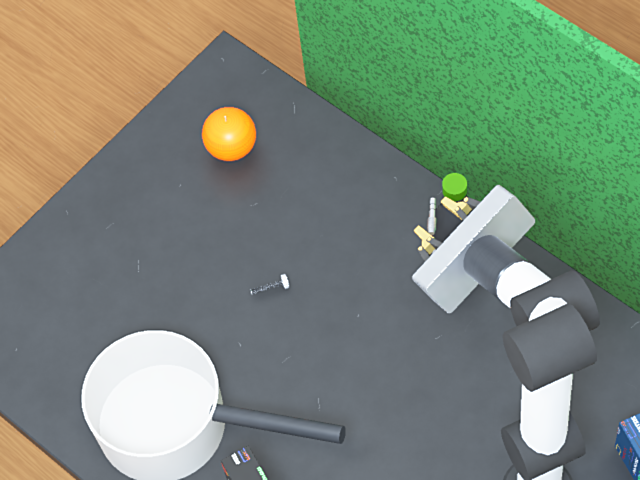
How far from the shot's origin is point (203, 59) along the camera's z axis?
2543mm

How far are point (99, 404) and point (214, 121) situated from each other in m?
0.422

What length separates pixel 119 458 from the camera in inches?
85.97

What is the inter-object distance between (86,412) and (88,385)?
0.041 meters

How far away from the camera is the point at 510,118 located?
2.507m

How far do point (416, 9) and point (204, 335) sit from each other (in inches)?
21.53

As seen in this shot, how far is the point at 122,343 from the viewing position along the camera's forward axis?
2234 millimetres

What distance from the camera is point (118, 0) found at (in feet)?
11.921

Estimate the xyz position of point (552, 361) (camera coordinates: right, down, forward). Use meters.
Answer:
(0.235, 0.123, 1.786)

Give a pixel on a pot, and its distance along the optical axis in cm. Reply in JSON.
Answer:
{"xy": [169, 408], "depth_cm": 227.9}

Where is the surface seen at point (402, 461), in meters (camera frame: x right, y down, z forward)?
(0.104, 0.278, 2.226)

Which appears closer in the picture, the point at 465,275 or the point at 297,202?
the point at 465,275

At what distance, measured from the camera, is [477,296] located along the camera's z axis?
7.642ft

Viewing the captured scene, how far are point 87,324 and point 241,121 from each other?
345 millimetres

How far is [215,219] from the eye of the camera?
7.920 ft

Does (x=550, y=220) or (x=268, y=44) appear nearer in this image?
(x=550, y=220)

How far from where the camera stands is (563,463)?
2.012m

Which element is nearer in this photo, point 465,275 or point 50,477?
point 465,275
